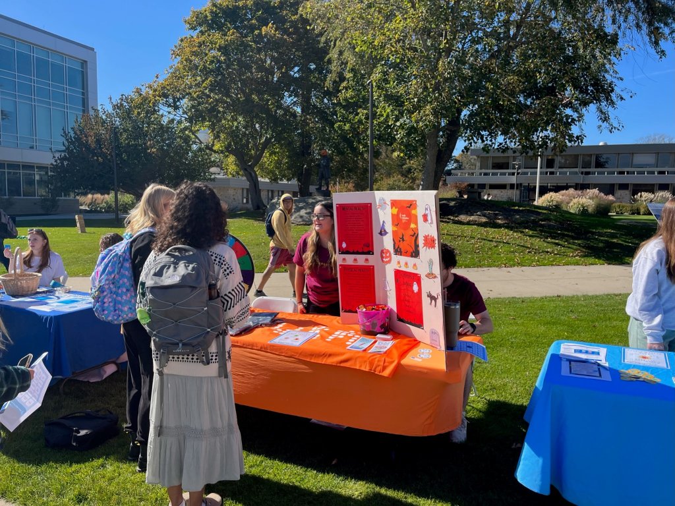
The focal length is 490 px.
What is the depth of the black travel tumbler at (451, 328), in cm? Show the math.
Edge pixels: (451, 302), (451, 349)
True size ~ 31.0 cm
Size in the image = 349 - 302 = 47 px
Distance = focal length * true size / size in the image = 490 * 31.0 / 47 = 323.2 cm
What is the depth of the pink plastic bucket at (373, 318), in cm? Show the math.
Edge pixels: (358, 319), (390, 319)
True size ~ 23.5 cm
Size in the image = 390 - 358 = 32 px
Distance = focal length * true size / size in the image = 490 * 23.5 / 32 = 359.8 cm
